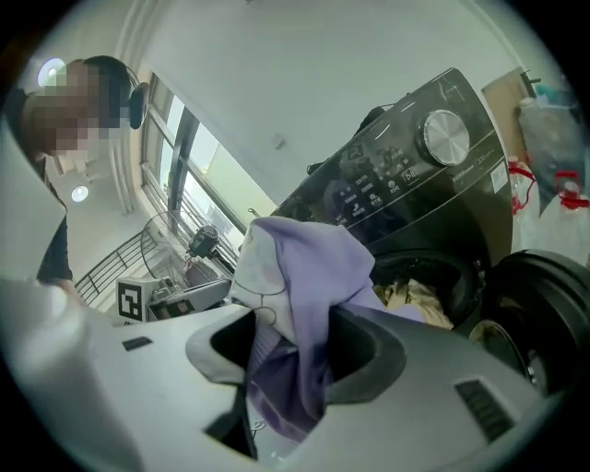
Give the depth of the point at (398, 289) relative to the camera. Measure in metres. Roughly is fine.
Approx. 0.37 m.
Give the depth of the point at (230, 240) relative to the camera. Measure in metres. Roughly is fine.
Approx. 2.23 m.
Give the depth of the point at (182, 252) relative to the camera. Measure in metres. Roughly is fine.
Approx. 3.15 m.
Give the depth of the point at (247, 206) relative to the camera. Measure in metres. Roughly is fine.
Approx. 1.69 m.
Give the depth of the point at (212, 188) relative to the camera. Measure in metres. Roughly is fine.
Approx. 1.76 m.
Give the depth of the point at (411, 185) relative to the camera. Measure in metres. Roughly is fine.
Approx. 0.14 m.
